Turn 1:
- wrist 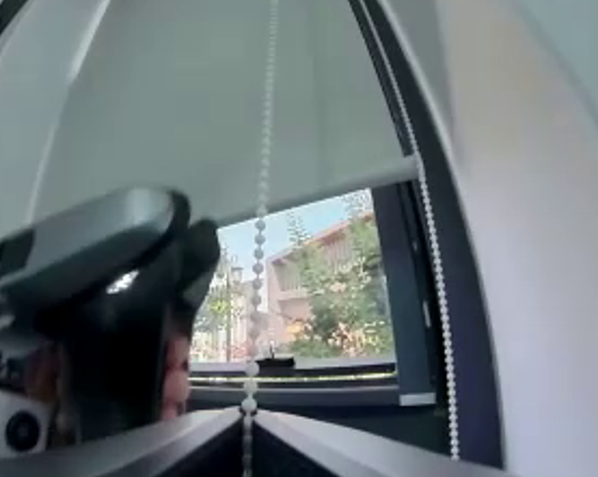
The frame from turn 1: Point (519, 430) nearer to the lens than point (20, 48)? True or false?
True

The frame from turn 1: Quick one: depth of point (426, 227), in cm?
Roughly 31.0 cm

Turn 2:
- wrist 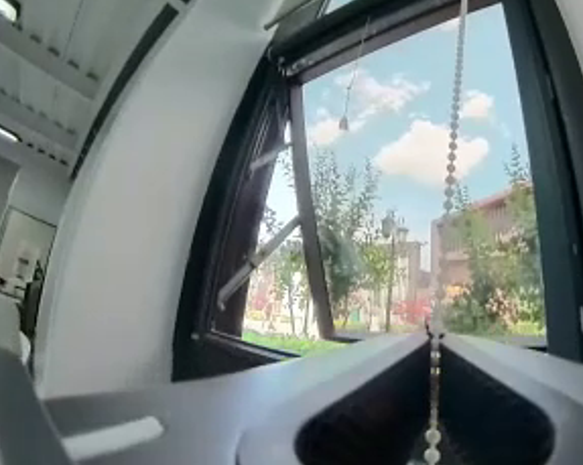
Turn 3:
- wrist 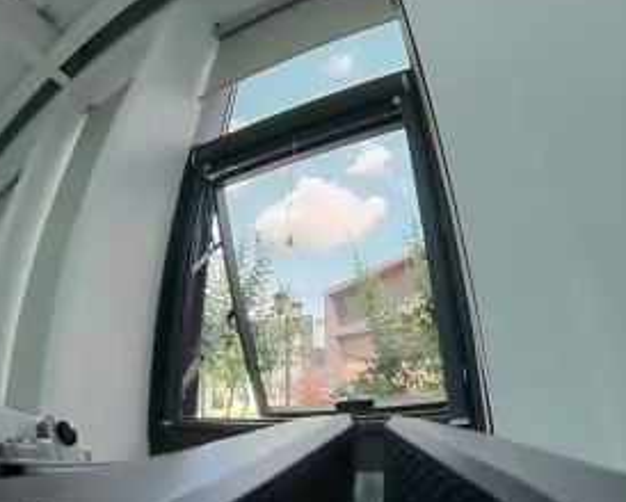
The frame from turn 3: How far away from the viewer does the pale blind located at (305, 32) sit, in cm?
Roughly 101.3 cm

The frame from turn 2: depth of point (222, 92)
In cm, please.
Roughly 78.3 cm

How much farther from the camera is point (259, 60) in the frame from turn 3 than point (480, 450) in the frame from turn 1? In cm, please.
84.2 cm

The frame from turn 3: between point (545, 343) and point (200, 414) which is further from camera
Point (200, 414)

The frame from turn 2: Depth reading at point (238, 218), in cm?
Roughly 76.4 cm

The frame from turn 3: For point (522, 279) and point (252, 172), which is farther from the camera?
Point (252, 172)

